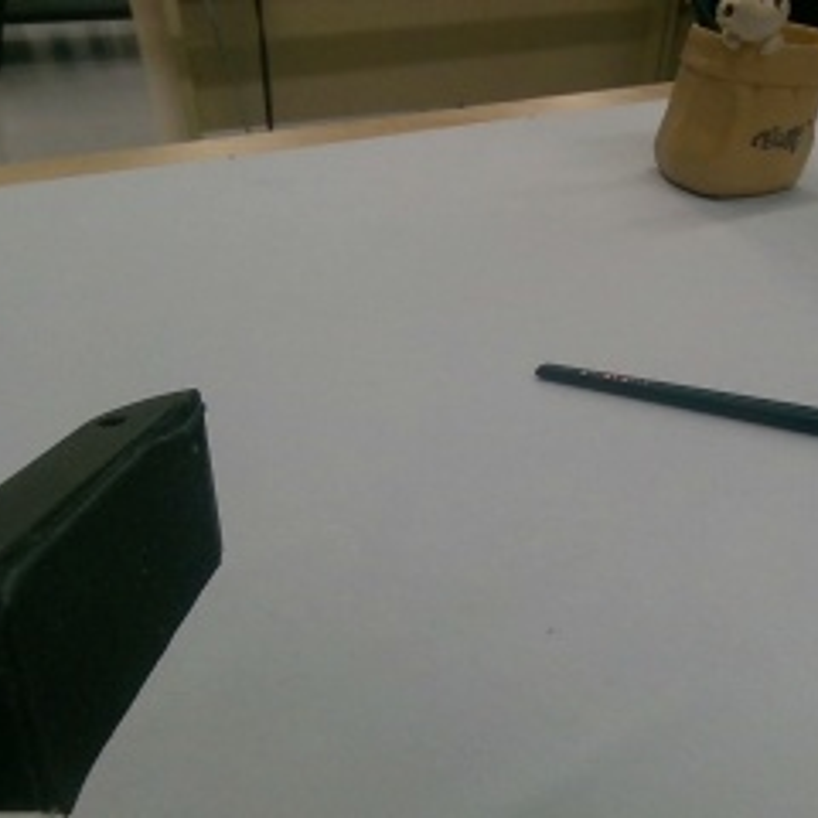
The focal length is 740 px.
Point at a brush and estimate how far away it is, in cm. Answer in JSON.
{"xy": [737, 407], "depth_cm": 24.4}
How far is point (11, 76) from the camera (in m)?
2.93
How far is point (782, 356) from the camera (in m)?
0.28
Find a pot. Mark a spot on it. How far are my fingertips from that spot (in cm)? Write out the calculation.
Where the fingertips would meet: at (570, 422), depth ≈ 11.2 cm
Pot: at (744, 114), depth ≈ 37.2 cm
Forward = object depth - fingertip depth = 37.2 - 11.2 = 26.0 cm
Right of the fingertips ≈ 11.1 cm
Down from the fingertips ≈ -15.1 cm
Distance = sqrt(forward^2 + right^2 + down^2) = sqrt(26.0^2 + 11.1^2 + (-15.1)^2) = 32.1 cm
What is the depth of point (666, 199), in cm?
39.8
